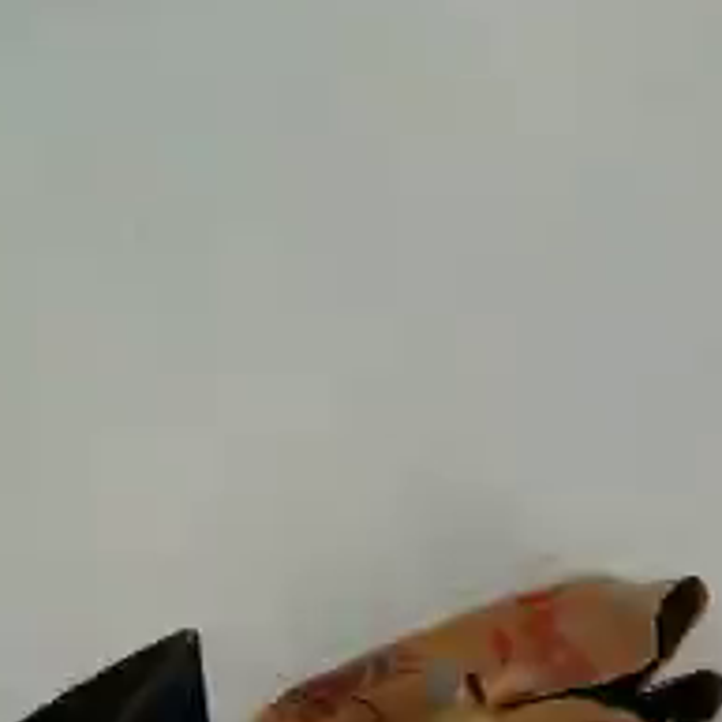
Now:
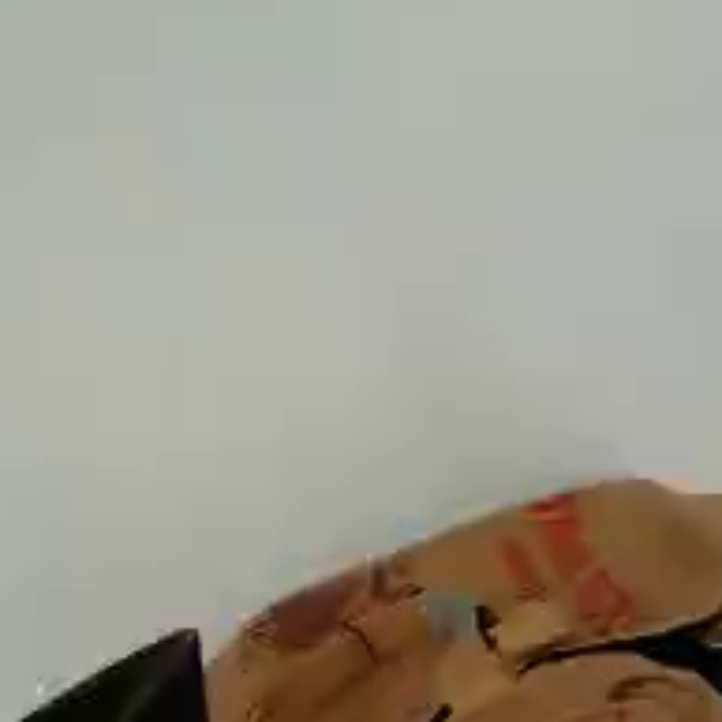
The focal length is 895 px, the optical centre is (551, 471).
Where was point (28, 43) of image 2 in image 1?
[87, 218]
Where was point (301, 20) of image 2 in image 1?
[316, 199]
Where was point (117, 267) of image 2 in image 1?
[157, 402]
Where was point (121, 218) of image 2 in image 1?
[162, 361]
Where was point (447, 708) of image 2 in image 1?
out of view
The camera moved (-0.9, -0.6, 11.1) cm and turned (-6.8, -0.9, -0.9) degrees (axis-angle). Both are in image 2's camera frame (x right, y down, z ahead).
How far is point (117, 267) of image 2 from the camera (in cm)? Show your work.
Match in image 1: (157, 402)
Lens distortion: small
With the camera's turn undone = (157, 402) rotated by (6.8, 0.9, 0.9) degrees = (169, 288)
Shift in x = 169 - 117 = 52 px
Pixels from centre = 169 - 551 = -382 px
Depth = (focal length * move right - pixels from centre * move ahead) / shift = (895 * (-0.9) - (-382) * 11.1) / 52 = (-805.5 - (-4240.2)) / 52 = 3434.7 / 52 = 66.1 cm
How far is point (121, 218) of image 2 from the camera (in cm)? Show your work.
Match in image 1: (162, 361)
Lens distortion: small
With the camera's turn undone = (162, 361) rotated by (6.8, 0.9, 0.9) degrees = (173, 246)
Shift in x = 173 - 121 = 52 px
Pixels from centre = 173 - 551 = -378 px
Depth = (focal length * move right - pixels from centre * move ahead) / shift = (895 * (-0.9) - (-378) * 11.1) / 52 = (-805.5 - (-4195.8)) / 52 = 3390.3 / 52 = 65.2 cm
